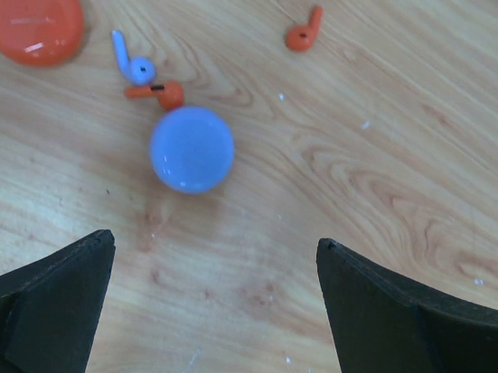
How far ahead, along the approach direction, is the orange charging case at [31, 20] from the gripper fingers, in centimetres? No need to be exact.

Around 9 centimetres

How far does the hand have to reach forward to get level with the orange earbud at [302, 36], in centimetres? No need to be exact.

Around 14 centimetres

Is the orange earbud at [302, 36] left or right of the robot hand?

Right

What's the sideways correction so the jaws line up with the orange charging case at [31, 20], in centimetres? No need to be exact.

Left: 9 centimetres

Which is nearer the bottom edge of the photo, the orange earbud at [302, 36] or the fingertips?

The fingertips

